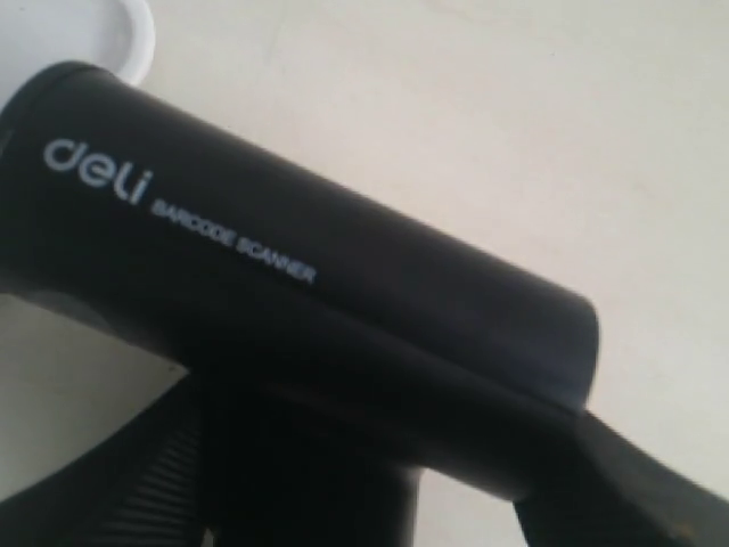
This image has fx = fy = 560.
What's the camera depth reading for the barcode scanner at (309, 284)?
about 89 mm

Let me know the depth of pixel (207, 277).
about 88 mm

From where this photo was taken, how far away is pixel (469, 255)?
about 101 mm

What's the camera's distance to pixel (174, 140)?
about 94 mm

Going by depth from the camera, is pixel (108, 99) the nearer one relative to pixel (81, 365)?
yep

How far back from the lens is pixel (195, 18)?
about 198 mm

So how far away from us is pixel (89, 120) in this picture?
about 91 mm

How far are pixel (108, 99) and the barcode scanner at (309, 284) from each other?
about 46 mm

